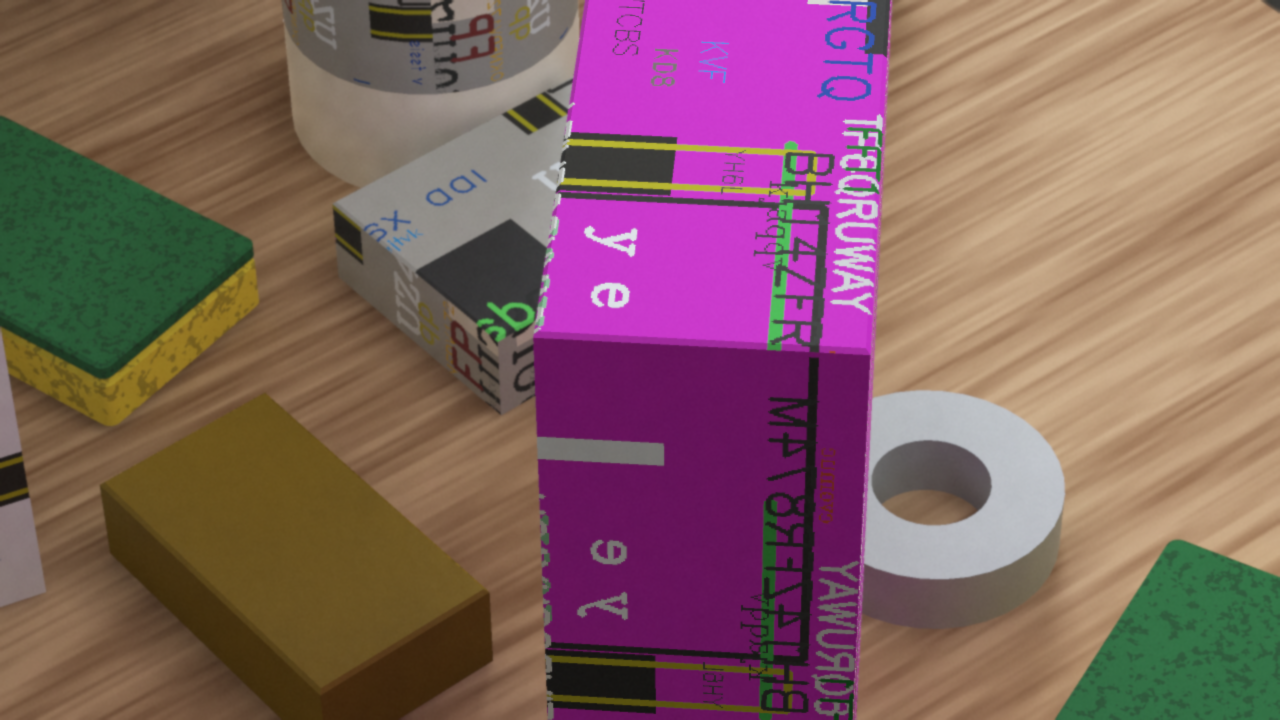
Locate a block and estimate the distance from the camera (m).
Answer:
(297, 570), 0.940 m

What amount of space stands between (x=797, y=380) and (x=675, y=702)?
3.31 inches

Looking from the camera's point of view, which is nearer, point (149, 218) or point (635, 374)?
point (635, 374)

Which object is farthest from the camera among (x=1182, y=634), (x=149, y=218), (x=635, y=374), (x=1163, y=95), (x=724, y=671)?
(x=1163, y=95)

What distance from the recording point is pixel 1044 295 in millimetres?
1056

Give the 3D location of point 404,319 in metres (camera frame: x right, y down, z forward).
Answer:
(-0.067, -0.011, 1.041)

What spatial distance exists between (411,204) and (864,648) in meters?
0.191

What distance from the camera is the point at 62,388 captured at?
40.12 inches

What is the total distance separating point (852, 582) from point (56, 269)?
44.5 centimetres

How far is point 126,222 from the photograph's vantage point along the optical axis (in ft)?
3.425

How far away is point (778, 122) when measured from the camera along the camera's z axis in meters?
0.642

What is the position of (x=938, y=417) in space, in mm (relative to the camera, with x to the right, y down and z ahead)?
(81, 16, 992)

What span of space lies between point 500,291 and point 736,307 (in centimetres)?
41.1

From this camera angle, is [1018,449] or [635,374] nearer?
[635,374]

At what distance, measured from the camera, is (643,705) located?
664 millimetres

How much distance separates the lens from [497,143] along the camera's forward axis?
1061mm

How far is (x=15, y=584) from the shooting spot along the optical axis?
0.966 meters

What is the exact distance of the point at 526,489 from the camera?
1.000m
